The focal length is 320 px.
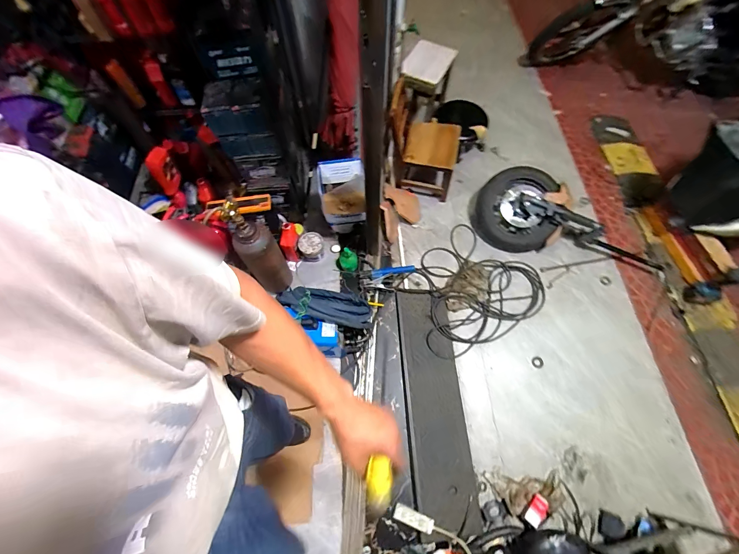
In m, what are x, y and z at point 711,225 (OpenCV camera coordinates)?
(1.622, -0.247, 1.509)

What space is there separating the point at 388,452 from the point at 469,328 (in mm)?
1129

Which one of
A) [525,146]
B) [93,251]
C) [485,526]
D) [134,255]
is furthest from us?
[525,146]

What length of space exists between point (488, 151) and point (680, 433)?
5.451 feet

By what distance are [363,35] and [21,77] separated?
1.323 metres

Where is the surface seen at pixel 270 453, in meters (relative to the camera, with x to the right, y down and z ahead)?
(-0.244, 0.432, 0.779)

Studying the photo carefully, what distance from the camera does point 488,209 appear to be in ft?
5.741

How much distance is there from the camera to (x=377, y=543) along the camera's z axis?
113.9 cm

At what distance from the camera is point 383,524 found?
1.155 m

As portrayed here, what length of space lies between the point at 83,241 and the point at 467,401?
4.803 feet

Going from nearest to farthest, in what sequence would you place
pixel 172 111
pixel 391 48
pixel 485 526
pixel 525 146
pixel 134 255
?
pixel 134 255 → pixel 485 526 → pixel 391 48 → pixel 172 111 → pixel 525 146

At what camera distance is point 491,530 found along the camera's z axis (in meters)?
1.201

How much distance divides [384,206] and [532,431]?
1197 mm

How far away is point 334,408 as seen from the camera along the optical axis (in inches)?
17.81

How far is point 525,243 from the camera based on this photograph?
167.6cm

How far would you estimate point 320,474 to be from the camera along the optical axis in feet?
4.076

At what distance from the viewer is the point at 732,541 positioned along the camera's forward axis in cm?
100.7

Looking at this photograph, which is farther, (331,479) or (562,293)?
(562,293)

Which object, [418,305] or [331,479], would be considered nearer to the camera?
[331,479]

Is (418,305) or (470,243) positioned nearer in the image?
(418,305)

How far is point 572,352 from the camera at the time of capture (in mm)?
1475

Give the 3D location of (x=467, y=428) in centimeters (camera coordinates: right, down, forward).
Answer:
(41.4, 64.0, 134.6)

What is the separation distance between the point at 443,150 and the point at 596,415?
142.3 cm
